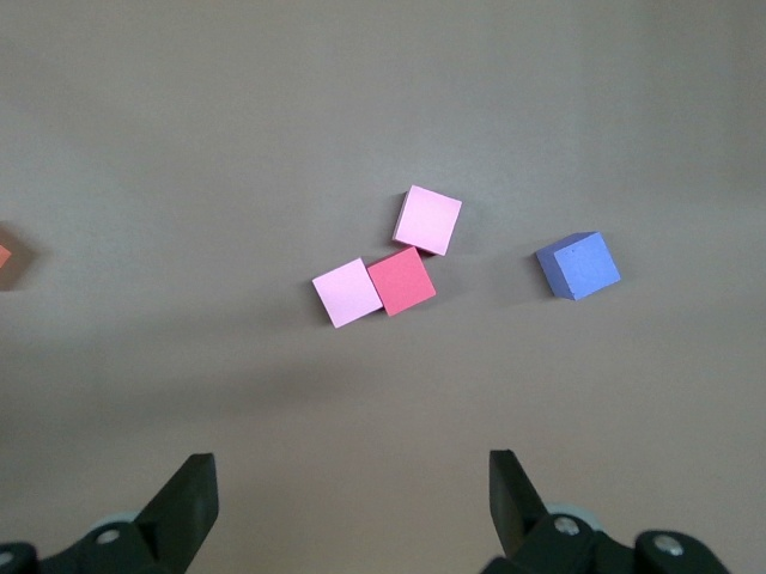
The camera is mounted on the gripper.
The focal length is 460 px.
Suppose a pointer is wrongly resting on the purple block at <578, 266> instead of the red block at <400, 278>. To fix it, should it slide left or right in the picture?
Answer:
left
To check whether a tray fits between them, you run a ruler from the pink block at <429, 212> toward the purple block at <578, 266>. Which way in the picture does it point, right or left?
Answer:
right
